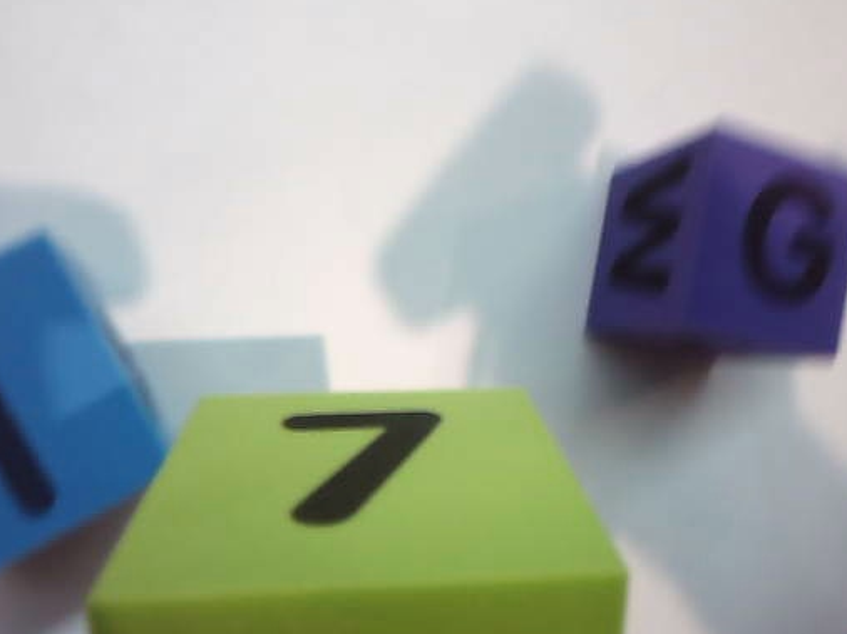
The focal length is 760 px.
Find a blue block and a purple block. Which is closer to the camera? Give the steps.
Blue block: pixel (32, 432), depth ≈ 14.3 cm
Purple block: pixel (728, 236), depth ≈ 19.5 cm
Depths: 14.3 < 19.5
Closer to the camera: blue block
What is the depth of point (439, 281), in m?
0.222
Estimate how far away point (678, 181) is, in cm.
20.4
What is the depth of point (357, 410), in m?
0.116
